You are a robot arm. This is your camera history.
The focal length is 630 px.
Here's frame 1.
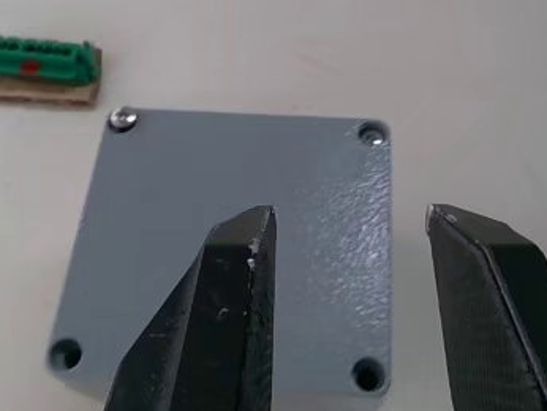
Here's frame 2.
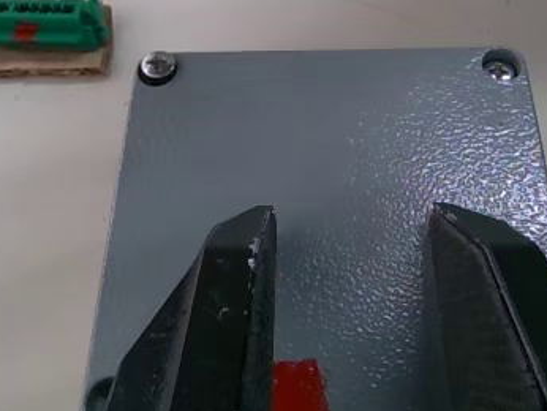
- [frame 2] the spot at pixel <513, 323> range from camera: 7 centimetres
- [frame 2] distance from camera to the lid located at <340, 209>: 11 centimetres
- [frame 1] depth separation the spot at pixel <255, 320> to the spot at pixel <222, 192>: 9 centimetres
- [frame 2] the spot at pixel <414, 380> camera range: 9 centimetres
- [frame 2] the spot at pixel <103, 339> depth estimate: 10 centimetres
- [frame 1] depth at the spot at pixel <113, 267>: 15 centimetres
